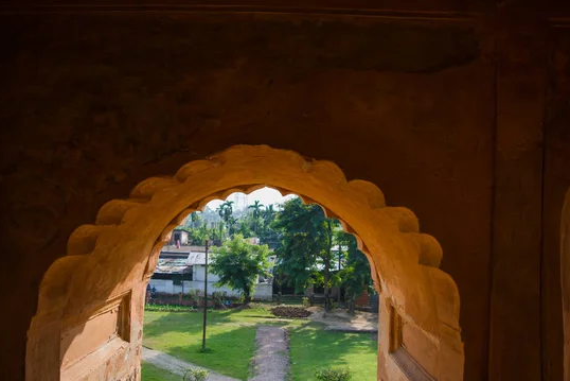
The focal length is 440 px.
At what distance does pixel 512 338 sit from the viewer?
238 centimetres

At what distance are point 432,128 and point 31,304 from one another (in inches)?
93.7

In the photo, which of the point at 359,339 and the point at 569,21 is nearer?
the point at 569,21

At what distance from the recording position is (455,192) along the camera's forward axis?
2409 mm

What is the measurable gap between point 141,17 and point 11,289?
1.66 metres

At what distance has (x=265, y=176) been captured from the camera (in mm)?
4020

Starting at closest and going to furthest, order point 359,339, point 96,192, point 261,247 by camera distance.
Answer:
point 96,192 < point 359,339 < point 261,247

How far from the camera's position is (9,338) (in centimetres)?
230

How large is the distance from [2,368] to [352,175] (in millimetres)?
2134

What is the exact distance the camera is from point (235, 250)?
19824mm

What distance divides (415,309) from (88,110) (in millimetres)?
2711

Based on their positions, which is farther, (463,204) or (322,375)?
(322,375)

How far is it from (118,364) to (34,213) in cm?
229

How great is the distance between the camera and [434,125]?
7.97 feet

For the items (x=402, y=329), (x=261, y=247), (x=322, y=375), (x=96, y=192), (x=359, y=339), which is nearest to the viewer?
(x=96, y=192)

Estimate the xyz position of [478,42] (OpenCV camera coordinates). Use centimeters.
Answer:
(111, -84, 250)

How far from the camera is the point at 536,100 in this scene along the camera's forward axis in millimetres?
2457

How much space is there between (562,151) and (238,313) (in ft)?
62.3

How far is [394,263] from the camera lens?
3.63 meters

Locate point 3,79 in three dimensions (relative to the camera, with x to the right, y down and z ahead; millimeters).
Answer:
(-1577, -624, 2408)

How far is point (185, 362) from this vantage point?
43.6ft

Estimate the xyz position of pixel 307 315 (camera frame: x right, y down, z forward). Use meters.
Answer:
(1.02, 5.64, 19.72)

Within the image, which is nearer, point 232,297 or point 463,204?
point 463,204
